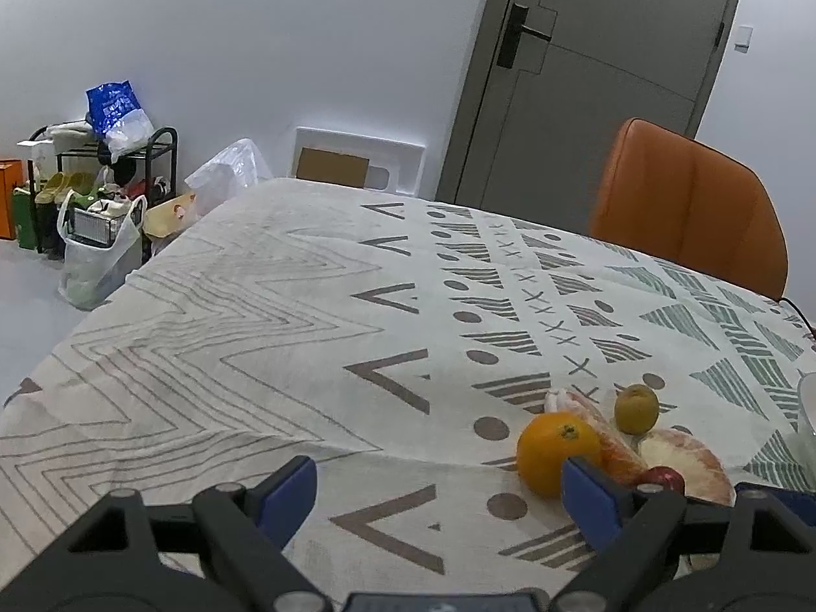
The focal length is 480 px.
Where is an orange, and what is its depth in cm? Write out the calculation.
Pixel: (551, 438)
Endpoints: (520, 476), (589, 425)
Size in the image = √((589 - 520)² + (476 - 425)²) = 86 px
Physical size ≈ 3.8 cm
Distance = focal length × physical size / size in the image = 480 × 3.8 / 86 = 21.2 cm
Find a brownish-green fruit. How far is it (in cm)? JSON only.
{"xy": [638, 403], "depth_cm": 25.3}
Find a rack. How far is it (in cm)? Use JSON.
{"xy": [159, 146], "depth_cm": 143.8}
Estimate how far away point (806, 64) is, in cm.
93.7
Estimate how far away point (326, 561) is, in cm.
15.8
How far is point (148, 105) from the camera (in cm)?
139.0
